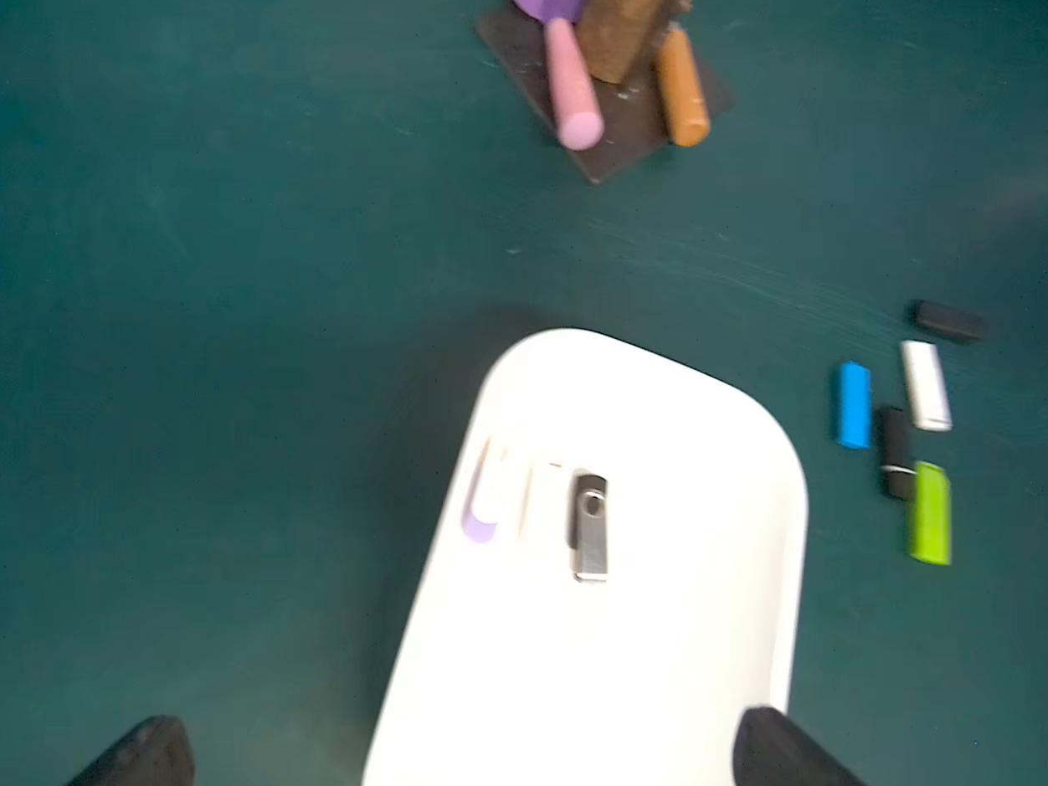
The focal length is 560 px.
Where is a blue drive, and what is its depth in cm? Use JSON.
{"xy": [851, 377], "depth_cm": 35.3}
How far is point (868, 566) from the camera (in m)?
0.330
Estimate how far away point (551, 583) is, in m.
0.297
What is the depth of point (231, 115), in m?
0.335
